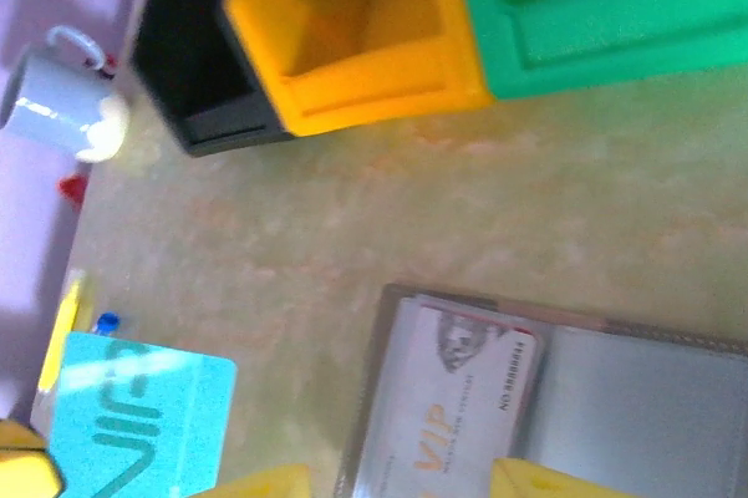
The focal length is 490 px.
> Sliding the white card seen at <451, 418> straight sideways in the image until it meets the teal card seen at <146, 425>, which direction would it travel: right or left?
Left.
> If the teal card seen at <146, 425> were dragged vertically to the bottom of the photo, would the bottom-left quarter contain it?
Yes.
